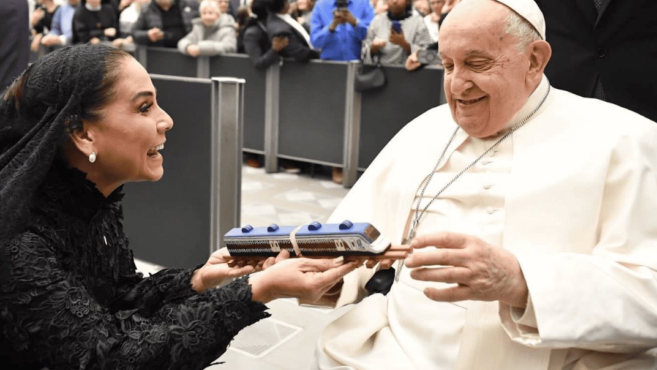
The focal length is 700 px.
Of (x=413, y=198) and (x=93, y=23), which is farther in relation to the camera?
(x=93, y=23)

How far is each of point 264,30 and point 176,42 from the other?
1.67 meters

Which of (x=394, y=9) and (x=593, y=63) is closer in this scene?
(x=593, y=63)

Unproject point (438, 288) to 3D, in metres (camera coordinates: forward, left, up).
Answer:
(1.57, -0.25, -0.23)

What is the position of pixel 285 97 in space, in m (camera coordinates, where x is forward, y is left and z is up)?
(7.95, 0.49, 1.00)

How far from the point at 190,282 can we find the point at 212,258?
10 cm

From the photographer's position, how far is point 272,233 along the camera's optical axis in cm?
171

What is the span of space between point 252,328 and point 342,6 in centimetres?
474

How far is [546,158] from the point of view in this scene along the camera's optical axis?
195cm

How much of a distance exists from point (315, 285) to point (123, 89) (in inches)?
26.1

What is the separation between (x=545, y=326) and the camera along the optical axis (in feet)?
5.30

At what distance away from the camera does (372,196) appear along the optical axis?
7.54 ft

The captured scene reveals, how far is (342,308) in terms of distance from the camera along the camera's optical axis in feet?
13.8

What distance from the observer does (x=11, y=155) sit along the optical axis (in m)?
1.56

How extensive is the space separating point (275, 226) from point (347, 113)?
226 inches

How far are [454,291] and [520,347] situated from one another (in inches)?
13.8

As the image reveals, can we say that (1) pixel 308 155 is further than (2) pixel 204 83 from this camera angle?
Yes

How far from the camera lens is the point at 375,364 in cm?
195

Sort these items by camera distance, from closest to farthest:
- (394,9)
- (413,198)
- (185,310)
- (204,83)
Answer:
(185,310)
(413,198)
(204,83)
(394,9)

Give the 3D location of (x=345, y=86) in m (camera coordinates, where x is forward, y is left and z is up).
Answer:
(7.38, -0.18, 1.05)

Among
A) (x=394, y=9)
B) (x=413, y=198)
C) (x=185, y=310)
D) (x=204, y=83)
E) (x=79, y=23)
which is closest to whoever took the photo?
(x=185, y=310)

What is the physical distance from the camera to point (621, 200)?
1.83 meters

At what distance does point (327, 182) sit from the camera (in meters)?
7.74
